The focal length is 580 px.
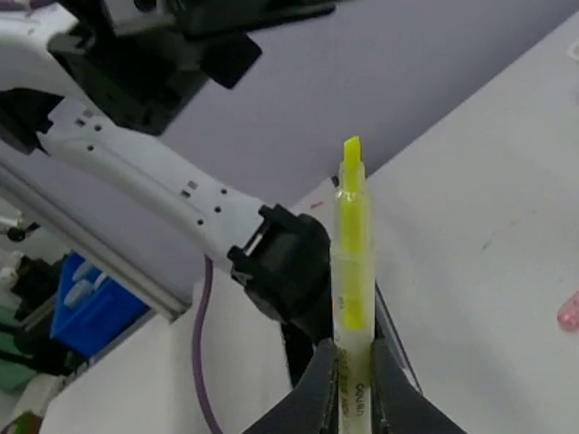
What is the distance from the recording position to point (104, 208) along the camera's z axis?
2.569 feet

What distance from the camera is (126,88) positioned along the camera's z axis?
0.291m

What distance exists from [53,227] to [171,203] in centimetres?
33.2

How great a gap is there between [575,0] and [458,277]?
0.453 metres

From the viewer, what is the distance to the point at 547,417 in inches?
14.45

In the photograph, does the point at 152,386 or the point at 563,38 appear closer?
the point at 563,38

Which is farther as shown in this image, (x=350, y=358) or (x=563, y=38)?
(x=563, y=38)

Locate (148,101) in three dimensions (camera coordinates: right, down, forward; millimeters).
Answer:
(-69, -56, 300)

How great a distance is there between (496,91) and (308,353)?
0.396m

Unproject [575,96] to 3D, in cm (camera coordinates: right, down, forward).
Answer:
(30.2, -12.9, 58.6)

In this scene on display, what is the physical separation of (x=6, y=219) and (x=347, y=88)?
100.4 cm

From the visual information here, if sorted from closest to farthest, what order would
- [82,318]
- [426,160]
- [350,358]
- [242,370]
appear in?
[350,358] → [242,370] → [426,160] → [82,318]

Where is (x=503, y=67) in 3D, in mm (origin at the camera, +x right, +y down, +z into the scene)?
(291, -203, 767)

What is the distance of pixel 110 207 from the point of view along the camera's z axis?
784mm

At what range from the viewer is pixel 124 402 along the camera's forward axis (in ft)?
2.606

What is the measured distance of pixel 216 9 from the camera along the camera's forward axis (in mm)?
154

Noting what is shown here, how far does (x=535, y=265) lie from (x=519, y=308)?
0.143 ft

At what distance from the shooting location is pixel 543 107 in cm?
61.3

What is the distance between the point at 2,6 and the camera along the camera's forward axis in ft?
1.275

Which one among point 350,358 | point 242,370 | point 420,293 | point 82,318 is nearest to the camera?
point 350,358

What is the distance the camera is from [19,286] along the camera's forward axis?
58.55 inches

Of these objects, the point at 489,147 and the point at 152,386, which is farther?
the point at 152,386

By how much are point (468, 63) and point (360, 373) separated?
0.710 metres
